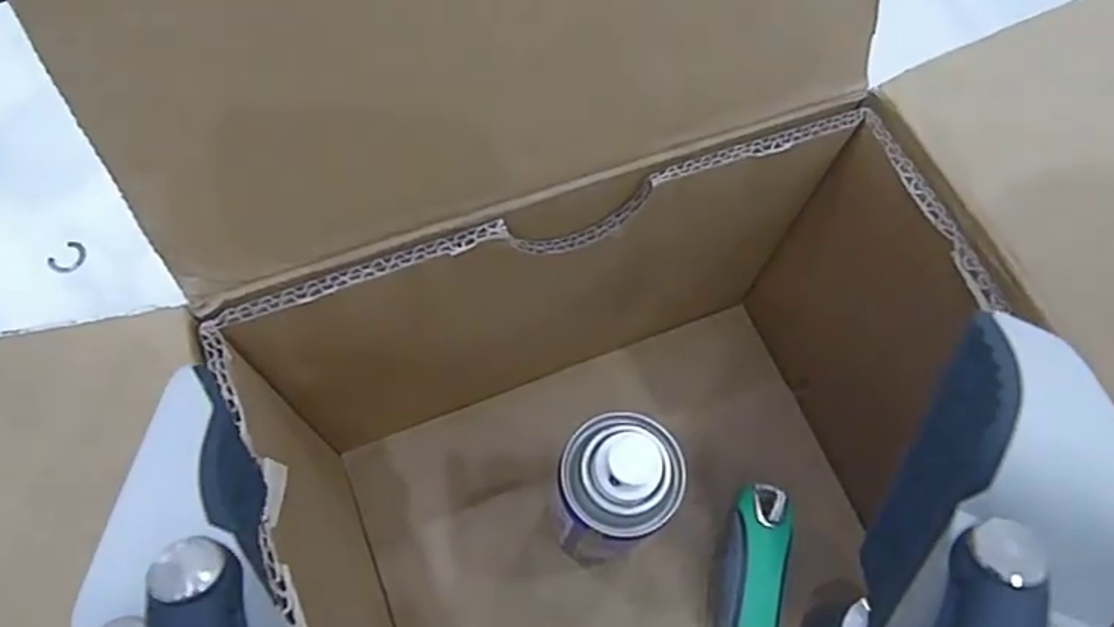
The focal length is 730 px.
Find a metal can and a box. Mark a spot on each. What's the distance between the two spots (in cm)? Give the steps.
Metal can: pixel (618, 475), depth ≈ 23.5 cm
Box: pixel (464, 38), depth ≈ 18.6 cm
Gap across the image ≈ 13.0 cm
Depth gap = 23.5 - 18.6 = 4.9 cm
Distance = √(gap across the image² + depth gap²) = √(13.0² + 4.9²) = 13.9 cm
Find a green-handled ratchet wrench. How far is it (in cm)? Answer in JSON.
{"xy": [753, 558], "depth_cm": 31.4}
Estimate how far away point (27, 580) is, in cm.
15.8
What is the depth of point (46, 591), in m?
0.158
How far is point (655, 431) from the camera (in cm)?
24.8
